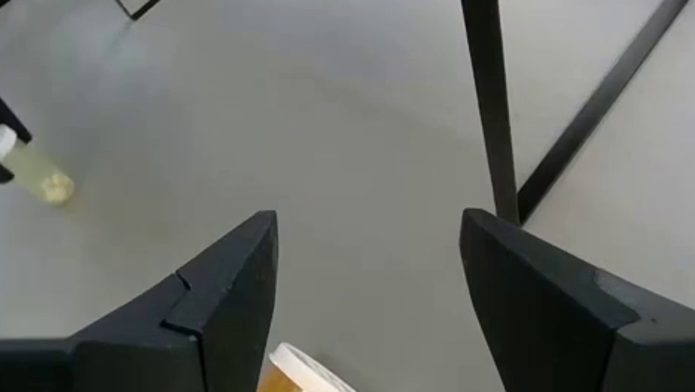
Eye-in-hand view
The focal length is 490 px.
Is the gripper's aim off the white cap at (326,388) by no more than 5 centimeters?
no
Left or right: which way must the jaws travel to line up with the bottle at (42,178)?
To line up with the bottle at (42,178), the gripper must shift left.
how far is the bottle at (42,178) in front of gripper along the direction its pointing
Along the gripper's pointing direction, the bottle at (42,178) lies ahead of the fingertips by 19.9 centimeters.
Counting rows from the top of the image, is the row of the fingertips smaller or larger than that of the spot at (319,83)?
The row number is larger for the fingertips.
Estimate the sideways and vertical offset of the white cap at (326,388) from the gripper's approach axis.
The alignment correction needed for the white cap at (326,388) in the end effector's frame is 1.3 centimeters left and 8.1 centimeters down.
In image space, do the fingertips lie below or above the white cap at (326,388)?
The fingertips appear above the white cap at (326,388) in the 2D image.
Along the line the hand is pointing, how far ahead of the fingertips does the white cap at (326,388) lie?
Ignoring sideways offset, the white cap at (326,388) is ahead of the fingertips along the approach axis by 3.5 centimeters.
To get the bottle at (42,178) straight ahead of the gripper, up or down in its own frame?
In the gripper's own frame, the vertical direction toward the bottle at (42,178) is down.
